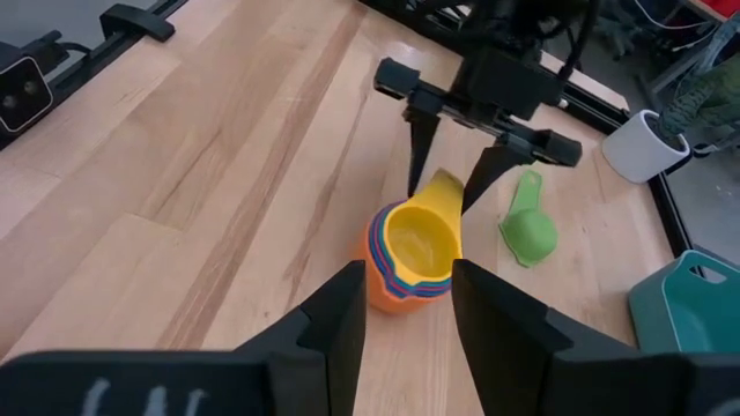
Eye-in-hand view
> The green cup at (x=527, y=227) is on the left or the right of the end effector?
right
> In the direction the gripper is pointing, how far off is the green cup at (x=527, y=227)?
about 26.6cm
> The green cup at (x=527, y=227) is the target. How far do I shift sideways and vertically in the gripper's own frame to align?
15.4cm to the right, then 9.9cm down
